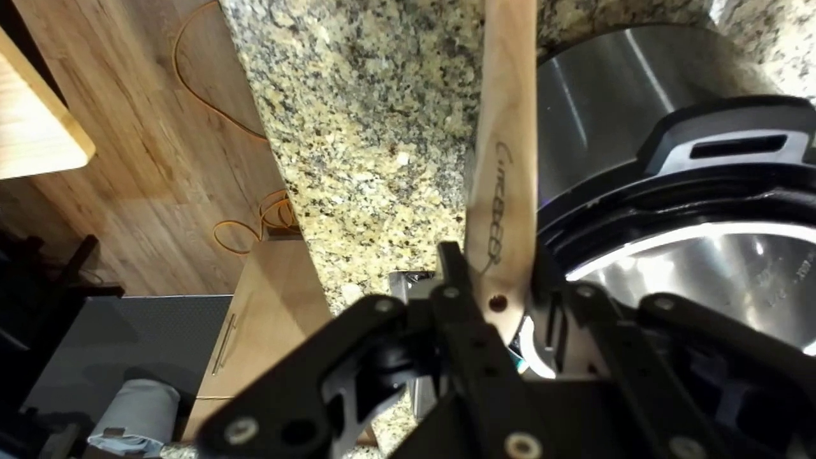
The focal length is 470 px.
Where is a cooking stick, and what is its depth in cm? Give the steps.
Position in the image: (503, 127)
Opposite edges: (475, 170), (536, 172)
Span in pixels = sqrt((536 - 475)^2 + (172 - 170)^2) = 61 px
Real span ≈ 1.9 cm
Depth = focal length * real span / span in pixels = 470 * 1.9 / 61 = 14.6 cm
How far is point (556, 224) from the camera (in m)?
0.26
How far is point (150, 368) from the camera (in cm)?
277.9
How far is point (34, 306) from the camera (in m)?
1.83
